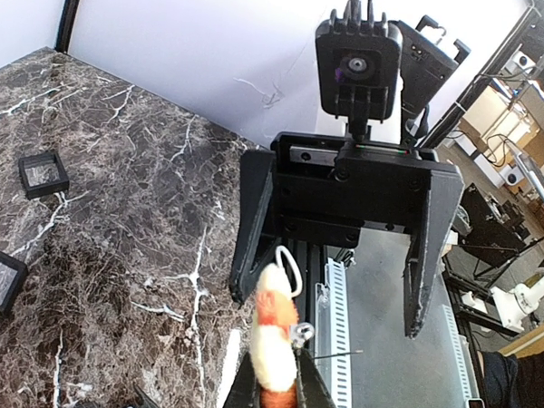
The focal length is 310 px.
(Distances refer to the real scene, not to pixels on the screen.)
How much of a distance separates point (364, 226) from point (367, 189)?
2.8 cm

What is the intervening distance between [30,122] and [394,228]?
0.587 meters

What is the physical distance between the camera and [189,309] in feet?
1.255

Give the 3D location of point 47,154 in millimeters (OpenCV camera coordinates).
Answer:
(-353, -77, 397)

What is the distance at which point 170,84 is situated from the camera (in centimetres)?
73.0

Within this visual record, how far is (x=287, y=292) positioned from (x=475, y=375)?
2.560 feet

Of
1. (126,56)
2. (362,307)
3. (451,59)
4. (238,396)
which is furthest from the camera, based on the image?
(126,56)

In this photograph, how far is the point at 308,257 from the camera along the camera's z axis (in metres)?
0.564

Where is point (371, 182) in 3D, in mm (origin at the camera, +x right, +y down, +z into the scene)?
(56, -12, 169)

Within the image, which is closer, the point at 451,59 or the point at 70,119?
the point at 451,59

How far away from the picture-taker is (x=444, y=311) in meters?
0.665

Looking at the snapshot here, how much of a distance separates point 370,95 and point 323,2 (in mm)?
579

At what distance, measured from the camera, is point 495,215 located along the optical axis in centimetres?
282.7

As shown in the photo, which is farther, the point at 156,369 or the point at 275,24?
the point at 275,24

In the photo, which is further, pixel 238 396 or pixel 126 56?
pixel 126 56

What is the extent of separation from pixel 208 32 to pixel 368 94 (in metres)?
0.636

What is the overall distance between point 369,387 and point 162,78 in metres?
0.809

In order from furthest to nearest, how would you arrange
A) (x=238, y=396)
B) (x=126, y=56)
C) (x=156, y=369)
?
(x=126, y=56)
(x=156, y=369)
(x=238, y=396)

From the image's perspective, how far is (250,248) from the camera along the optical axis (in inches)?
5.57

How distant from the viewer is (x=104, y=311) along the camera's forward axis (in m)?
0.321

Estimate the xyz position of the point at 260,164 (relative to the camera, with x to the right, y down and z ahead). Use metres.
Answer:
(-0.006, -0.021, 0.165)

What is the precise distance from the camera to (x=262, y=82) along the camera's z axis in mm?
707

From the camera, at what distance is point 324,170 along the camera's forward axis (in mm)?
186
